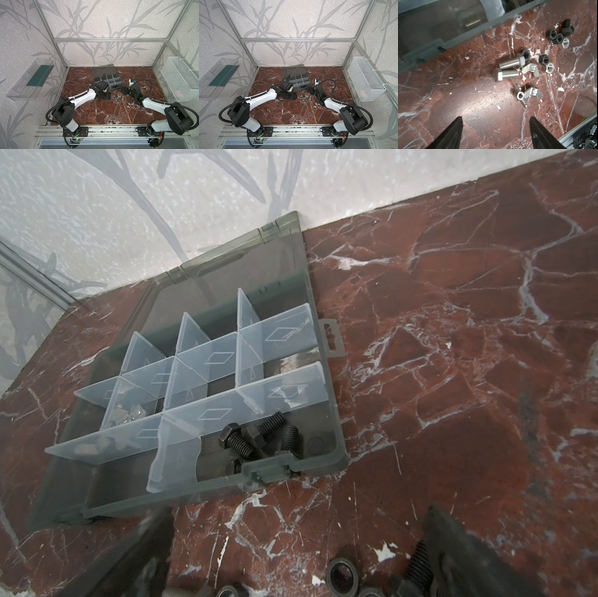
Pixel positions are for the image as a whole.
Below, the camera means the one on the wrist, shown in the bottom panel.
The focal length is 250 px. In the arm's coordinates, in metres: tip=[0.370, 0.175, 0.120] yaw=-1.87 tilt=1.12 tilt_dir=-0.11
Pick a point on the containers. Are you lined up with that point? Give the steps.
Containers: at (213, 358)
Spot straight below the gripper: (349, 541)
Gap right in the image ≈ -0.117 m
Gap up in the image ≈ 0.159 m
Image right, in the arm's axes = (cos(yaw), sin(yaw)) = (cos(-1.87), sin(-1.87)) = (-0.295, -0.956)
Image up, in the arm's axes = (-sin(yaw), cos(yaw)) = (0.956, -0.295)
Move = gap right * image right + gap up * image up = -0.117 * (-0.295, -0.956) + 0.159 * (0.956, -0.295) = (0.187, 0.065) m
Target = tip + move = (0.370, 0.175) + (0.187, 0.065) = (0.557, 0.240) m
Length of the move = sqrt(0.187^2 + 0.065^2) = 0.198 m
Lined up (within 0.02 m)? 0.198 >= 0.02, so no
